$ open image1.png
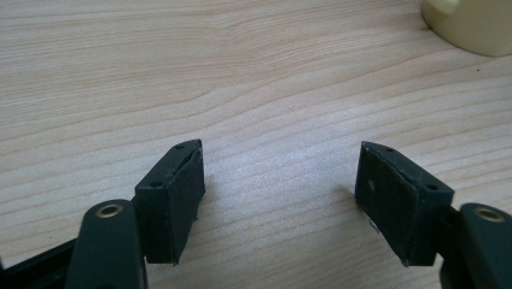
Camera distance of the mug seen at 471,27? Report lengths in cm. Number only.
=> 14.3
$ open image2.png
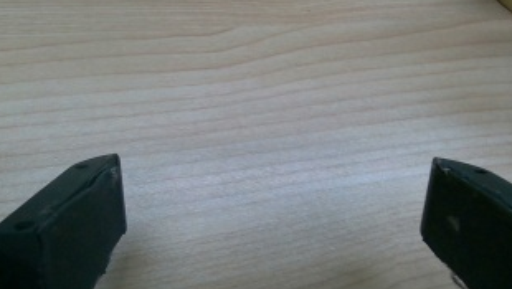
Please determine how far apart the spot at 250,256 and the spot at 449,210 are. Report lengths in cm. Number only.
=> 5.5
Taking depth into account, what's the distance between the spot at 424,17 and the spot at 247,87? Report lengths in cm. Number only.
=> 10.1
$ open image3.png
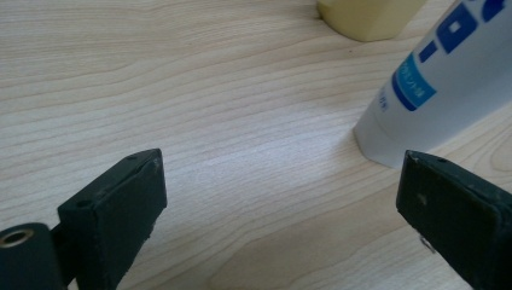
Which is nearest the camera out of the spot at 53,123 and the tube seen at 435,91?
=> tube seen at 435,91
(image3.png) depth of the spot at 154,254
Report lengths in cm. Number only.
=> 11.0
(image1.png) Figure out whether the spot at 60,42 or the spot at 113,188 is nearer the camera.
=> spot at 113,188
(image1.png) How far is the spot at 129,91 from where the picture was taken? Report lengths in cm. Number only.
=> 13.1
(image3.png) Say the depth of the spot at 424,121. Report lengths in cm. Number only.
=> 10.8
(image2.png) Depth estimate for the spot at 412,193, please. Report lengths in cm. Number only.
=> 12.6
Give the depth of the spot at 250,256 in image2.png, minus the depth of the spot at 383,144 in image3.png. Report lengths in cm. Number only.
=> -2.4
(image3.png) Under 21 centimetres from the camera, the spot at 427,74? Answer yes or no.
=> Yes
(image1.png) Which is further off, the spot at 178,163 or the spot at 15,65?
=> spot at 15,65
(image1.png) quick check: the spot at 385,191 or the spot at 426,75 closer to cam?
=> spot at 385,191
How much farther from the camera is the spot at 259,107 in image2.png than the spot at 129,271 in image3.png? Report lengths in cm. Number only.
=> 3.0
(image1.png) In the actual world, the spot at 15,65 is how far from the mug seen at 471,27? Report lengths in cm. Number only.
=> 24.7
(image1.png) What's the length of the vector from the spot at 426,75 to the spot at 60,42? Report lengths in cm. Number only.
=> 20.7
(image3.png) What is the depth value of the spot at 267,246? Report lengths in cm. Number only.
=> 11.7
